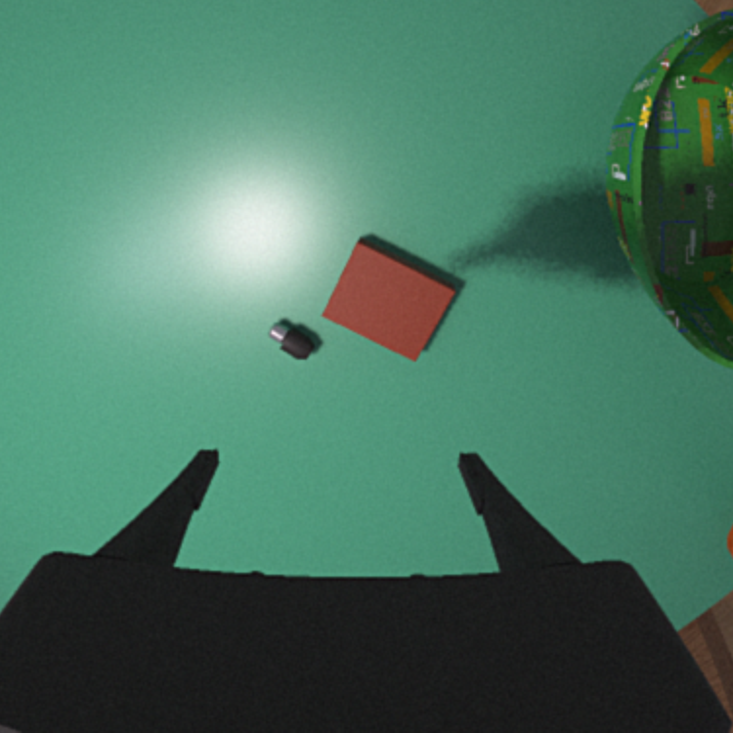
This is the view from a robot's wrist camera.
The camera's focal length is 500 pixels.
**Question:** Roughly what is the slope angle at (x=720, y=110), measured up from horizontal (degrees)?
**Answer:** 0

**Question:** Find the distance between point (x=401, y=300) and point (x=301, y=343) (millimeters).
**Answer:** 84

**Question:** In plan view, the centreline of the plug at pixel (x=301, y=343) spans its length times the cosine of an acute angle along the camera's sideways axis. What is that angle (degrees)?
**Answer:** 33

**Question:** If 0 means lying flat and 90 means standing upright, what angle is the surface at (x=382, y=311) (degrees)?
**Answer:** 0

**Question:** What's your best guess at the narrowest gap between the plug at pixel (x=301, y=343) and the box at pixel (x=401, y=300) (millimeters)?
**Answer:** 25

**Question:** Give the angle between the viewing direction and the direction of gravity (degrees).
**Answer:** 25

